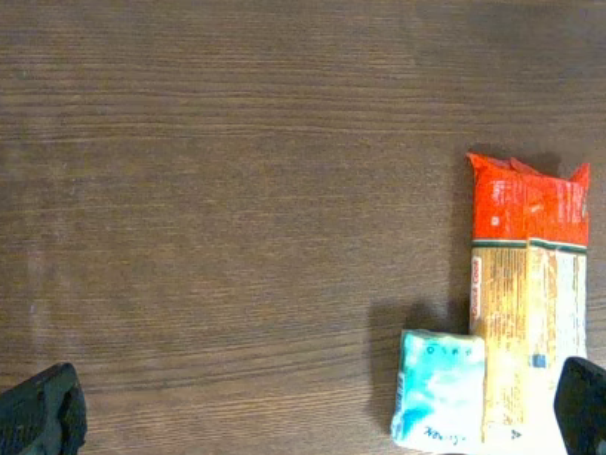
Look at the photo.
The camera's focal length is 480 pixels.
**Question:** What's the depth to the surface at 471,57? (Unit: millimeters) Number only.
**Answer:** 369

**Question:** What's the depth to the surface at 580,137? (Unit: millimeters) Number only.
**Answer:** 376

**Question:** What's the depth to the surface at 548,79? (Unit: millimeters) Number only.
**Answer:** 377

